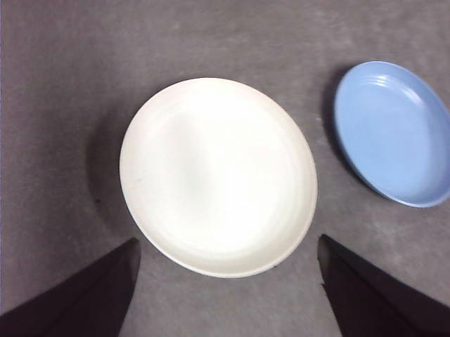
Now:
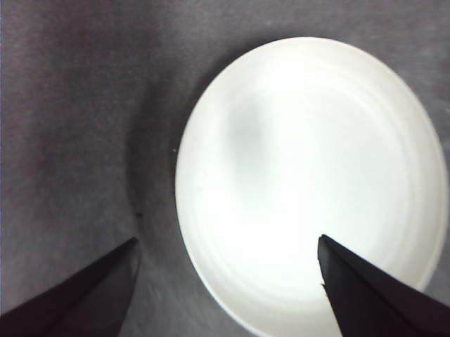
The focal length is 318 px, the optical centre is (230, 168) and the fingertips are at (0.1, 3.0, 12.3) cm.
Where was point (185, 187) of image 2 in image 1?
[128, 178]
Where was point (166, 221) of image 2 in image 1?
[117, 204]
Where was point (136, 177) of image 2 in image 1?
[94, 176]
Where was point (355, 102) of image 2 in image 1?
[249, 118]
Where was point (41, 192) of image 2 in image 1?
[27, 188]
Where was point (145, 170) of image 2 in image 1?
[100, 171]
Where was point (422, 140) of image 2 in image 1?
[297, 143]
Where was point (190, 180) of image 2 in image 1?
[132, 174]
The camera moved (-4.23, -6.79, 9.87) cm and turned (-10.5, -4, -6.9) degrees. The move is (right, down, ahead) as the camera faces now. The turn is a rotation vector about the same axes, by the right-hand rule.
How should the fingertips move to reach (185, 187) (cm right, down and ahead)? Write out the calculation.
Same point in image 1: (128, 178)
Lens distortion: small
With the camera's turn undone = (128, 178) rotated by (10.5, 4, 6.9) degrees = (154, 109)
Parallax in y = 109 - 187 = -78 px
Pixels from centre = 109 - 168 = -59 px
Depth = (focal length * move down - pixels from centre * move ahead) / parallax = (318 * (-6.79) - (-59) * 9.87) / (-78) = (-2159.22 - (-582.33)) / (-78) = -1576.89 / (-78) = 20.2 cm
Right of the camera = (x - centre x) * depth / focal length = (185 - 230) * 20.2 / 318 = -2.9 cm
Down from the camera = (y - centre y) * depth / focal length = (187 - 168) * 20.2 / 318 = 1.2 cm
From the fingertips = (right, down, depth) - fingertips = (-2.9, 1.2, 20.2) - (0.1, 3.0, 12.3) = (-3.0, -1.8, 7.9) cm
If I closed now, would that point be between the fingertips? no
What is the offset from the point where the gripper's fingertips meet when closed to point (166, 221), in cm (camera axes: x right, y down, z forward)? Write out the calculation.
Same point in image 1: (117, 204)
Lens distortion: small
With the camera's turn undone = (117, 204) rotated by (10.5, 4, 6.9) degrees = (142, 133)
Parallax in y = 133 - 221 = -88 px
Pixels from centre = 133 - 168 = -35 px
Depth = (focal length * move down - pixels from centre * move ahead) / parallax = (318 * (-6.79) - (-35) * 9.87) / (-88) = (-2159.22 - (-345.45)) / (-88) = -1813.77 / (-88) = 20.6 cm
Right of the camera = (x - centre x) * depth / focal length = (166 - 230) * 20.6 / 318 = -4.1 cm
Down from the camera = (y - centre y) * depth / focal length = (221 - 168) * 20.6 / 318 = 3.4 cm
From the fingertips = (right, down, depth) - fingertips = (-4.1, 3.4, 20.6) - (0.1, 3.0, 12.3) = (-4.2, 0.4, 8.3) cm
If I closed now, would that point be between the fingertips? no
